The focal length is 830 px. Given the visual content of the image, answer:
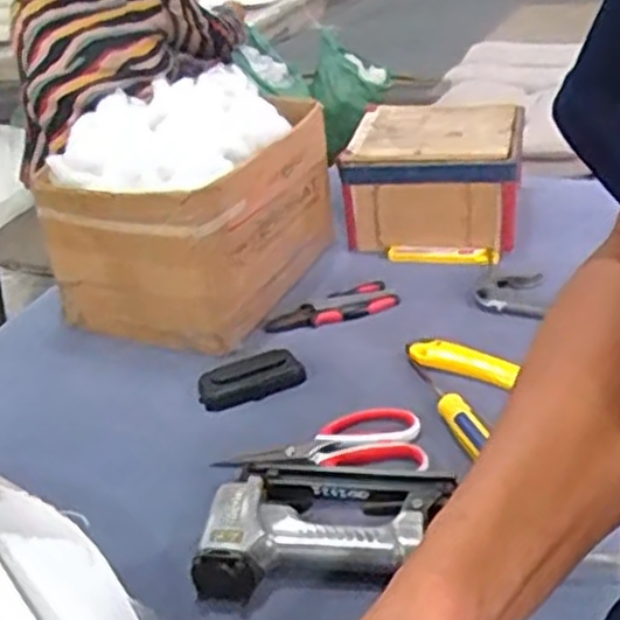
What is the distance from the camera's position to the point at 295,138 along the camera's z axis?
3.147 feet

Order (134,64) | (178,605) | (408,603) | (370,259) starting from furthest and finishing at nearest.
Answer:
(134,64) → (370,259) → (178,605) → (408,603)

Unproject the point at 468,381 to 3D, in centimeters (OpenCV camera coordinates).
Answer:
(15.0, 6.7, 80.7)

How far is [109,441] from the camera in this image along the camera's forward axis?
2.632ft

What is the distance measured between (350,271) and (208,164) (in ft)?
0.85

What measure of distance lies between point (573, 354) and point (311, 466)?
39.6cm

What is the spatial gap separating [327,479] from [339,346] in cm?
22.9

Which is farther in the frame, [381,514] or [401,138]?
[401,138]

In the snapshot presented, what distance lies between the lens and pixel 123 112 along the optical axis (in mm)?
990

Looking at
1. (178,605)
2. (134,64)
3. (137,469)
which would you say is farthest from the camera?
(134,64)

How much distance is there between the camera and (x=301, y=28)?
280.2 centimetres

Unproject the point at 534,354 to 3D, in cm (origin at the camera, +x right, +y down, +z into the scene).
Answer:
(10.3, 2.0, 39.5)

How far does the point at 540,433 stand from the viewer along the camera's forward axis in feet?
1.14

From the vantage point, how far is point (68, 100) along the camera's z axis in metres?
1.97

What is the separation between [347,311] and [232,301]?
0.466ft

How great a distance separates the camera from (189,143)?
91.3 cm

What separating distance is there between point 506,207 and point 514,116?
0.15 meters

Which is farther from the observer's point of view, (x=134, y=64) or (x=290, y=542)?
(x=134, y=64)

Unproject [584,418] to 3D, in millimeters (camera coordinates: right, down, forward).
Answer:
(112, 44, 352)

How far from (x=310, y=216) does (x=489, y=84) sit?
139.2cm

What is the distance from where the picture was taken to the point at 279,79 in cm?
247.3

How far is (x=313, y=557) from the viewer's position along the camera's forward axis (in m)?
0.64

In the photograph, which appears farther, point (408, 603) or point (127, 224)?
point (127, 224)
